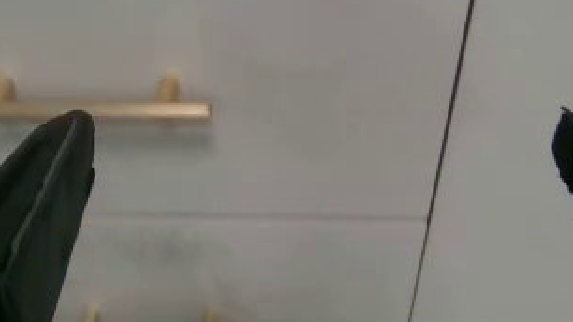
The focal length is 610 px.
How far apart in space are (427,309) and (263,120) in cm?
22.8

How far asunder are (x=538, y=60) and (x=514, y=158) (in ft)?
0.229

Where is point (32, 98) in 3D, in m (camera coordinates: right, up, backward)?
(-0.136, 0.034, -0.321)

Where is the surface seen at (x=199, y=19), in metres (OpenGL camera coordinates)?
(-0.042, 0.067, -0.284)

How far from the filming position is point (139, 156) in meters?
0.351

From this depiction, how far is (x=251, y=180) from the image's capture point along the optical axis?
14.33 inches

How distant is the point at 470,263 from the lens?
42.2 centimetres

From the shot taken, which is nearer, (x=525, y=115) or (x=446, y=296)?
(x=525, y=115)

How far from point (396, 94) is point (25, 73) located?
0.192 metres

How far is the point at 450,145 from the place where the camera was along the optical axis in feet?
1.121

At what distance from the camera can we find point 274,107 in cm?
32.3

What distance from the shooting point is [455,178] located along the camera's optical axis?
1.182 ft

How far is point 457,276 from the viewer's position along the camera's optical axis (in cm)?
43.4

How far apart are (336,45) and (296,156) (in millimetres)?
79

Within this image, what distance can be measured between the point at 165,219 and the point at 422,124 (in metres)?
0.175

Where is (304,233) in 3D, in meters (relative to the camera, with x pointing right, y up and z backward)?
(0.011, -0.047, -0.400)

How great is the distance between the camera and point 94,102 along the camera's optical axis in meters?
0.317

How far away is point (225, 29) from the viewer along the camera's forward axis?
0.287 meters

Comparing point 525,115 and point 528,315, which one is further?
point 528,315

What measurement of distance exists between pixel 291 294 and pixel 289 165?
0.455 feet
